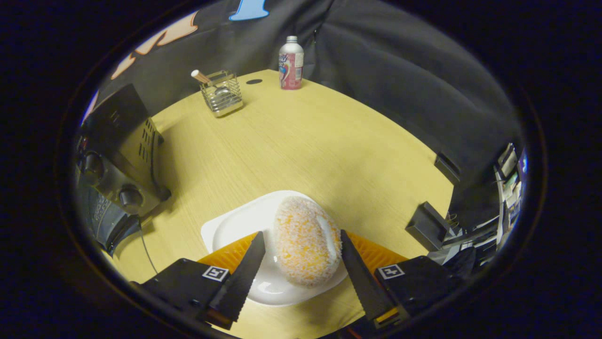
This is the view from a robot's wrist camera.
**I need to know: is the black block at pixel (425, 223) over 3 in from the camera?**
yes

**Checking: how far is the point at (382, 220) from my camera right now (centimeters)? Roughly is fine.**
18 cm

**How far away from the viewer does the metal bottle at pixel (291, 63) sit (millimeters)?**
286 mm

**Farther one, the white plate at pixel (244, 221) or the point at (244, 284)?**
the white plate at pixel (244, 221)

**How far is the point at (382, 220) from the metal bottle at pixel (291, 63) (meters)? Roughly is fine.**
0.43 m

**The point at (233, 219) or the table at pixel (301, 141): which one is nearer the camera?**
the point at (233, 219)

